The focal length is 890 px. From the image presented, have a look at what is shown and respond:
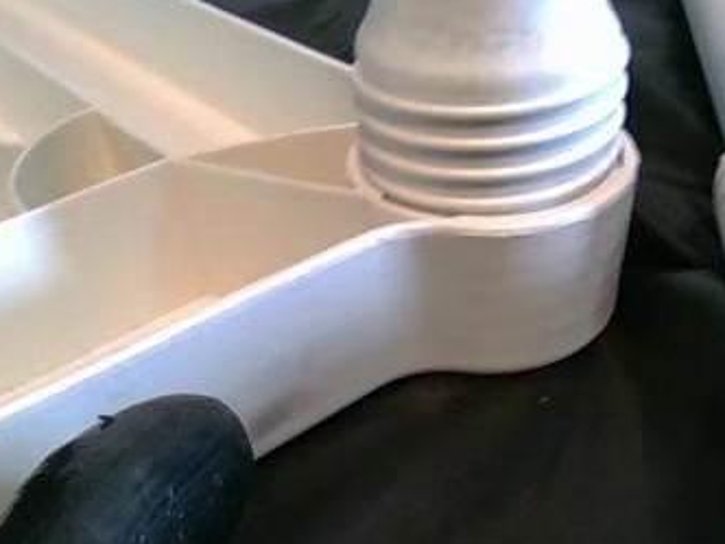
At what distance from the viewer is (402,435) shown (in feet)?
0.512

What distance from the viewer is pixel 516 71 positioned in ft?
0.465

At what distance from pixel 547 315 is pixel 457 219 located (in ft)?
0.085

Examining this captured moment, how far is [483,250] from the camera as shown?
15.0 centimetres

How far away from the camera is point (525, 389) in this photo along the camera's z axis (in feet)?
0.538

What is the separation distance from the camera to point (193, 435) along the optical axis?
0.285ft

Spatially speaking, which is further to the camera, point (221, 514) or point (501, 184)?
point (501, 184)

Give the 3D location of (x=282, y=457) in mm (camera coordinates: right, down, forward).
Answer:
(-14, 33, 154)

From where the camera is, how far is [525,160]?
5.77 inches

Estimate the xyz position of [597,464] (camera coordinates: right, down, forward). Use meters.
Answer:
(0.039, 0.032, 0.143)

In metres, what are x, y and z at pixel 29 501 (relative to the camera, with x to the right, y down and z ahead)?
(-0.027, 0.019, 0.073)

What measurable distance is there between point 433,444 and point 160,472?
0.267 ft

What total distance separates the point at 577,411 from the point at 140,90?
16.7 cm

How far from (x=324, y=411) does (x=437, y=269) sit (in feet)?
0.107

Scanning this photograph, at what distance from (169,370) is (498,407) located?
0.203ft

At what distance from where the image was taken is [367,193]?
0.161 metres

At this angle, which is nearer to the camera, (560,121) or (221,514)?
(221,514)

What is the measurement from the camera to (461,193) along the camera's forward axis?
15.0 centimetres

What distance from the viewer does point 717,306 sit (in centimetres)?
15.4

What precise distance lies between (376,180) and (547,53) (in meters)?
0.037
